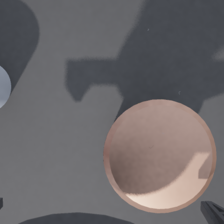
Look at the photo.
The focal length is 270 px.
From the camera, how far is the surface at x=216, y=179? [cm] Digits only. 28.2
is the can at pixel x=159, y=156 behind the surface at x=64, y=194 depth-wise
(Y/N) N
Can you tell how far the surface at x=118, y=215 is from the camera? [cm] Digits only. 28.2
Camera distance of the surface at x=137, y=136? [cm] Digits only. 17.5
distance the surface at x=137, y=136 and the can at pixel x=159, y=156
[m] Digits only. 0.019
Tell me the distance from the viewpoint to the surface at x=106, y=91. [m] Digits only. 0.287
